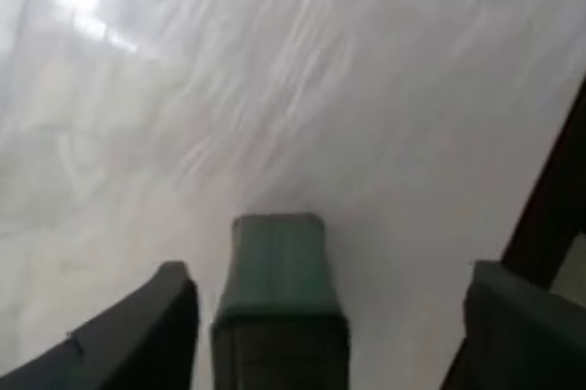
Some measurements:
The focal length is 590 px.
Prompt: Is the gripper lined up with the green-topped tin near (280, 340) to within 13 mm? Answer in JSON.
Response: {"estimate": false}

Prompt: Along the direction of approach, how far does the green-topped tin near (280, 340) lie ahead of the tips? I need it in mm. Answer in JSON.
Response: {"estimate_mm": 18}

